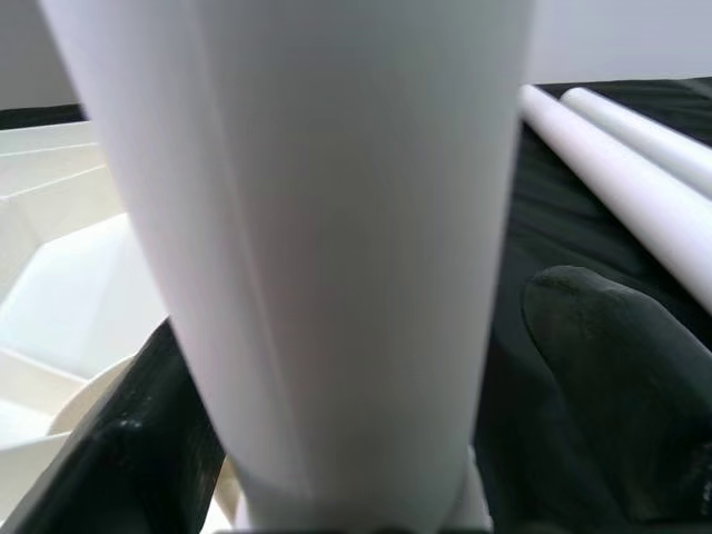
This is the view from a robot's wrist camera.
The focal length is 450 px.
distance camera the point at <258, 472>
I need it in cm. Close to 6.6 cm.
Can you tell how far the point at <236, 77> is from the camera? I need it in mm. I'd say 45 mm.
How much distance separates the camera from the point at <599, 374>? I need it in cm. 7.0 cm, roughly.
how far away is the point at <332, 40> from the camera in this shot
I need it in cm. About 4.4 cm from the camera.
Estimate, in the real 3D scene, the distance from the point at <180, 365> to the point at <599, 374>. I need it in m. Approximately 0.064 m.
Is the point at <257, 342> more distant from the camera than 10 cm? nope
